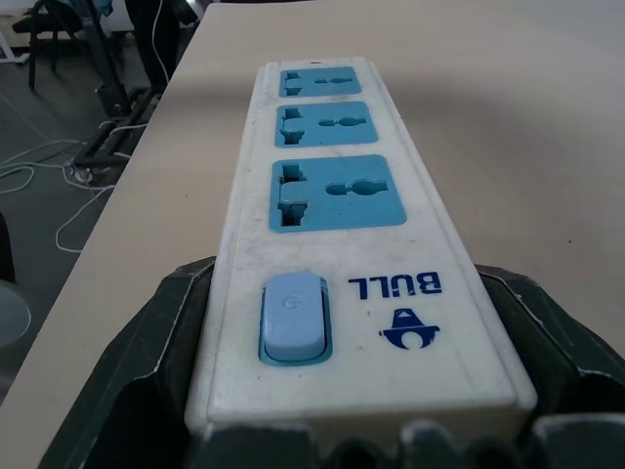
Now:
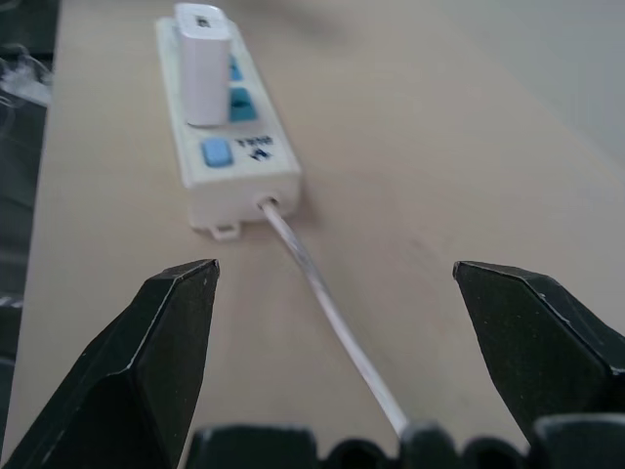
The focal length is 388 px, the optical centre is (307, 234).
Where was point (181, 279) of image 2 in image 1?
on the gripper
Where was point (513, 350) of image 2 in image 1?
on the gripper
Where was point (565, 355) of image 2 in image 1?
on the gripper
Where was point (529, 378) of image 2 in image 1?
on the gripper
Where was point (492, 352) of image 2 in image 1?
on the gripper
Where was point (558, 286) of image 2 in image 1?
on the gripper
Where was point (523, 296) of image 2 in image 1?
on the gripper
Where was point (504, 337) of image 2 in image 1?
on the gripper
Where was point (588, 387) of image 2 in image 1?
on the gripper
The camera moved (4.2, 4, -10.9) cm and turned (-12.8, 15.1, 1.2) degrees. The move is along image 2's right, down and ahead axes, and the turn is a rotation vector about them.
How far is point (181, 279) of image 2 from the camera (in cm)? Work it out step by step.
Match in image 1: it moves with the camera, so can't triangulate
Estimated depth ≈ 7.8 cm
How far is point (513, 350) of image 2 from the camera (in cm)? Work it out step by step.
Match in image 1: it moves with the camera, so can't triangulate
Estimated depth ≈ 7.6 cm
